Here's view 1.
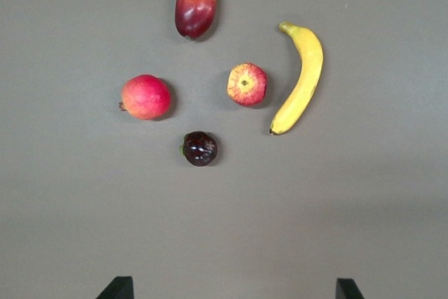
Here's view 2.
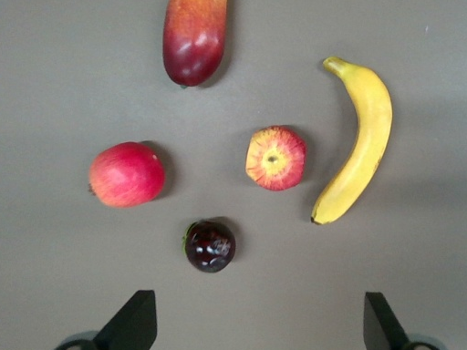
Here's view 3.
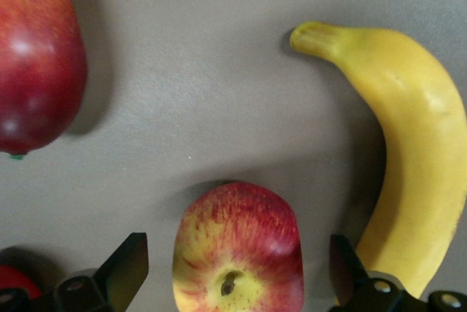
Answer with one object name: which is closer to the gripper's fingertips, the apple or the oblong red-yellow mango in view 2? apple
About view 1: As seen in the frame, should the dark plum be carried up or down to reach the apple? up
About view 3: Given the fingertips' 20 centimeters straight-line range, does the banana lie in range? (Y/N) Y
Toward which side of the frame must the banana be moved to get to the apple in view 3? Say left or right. left
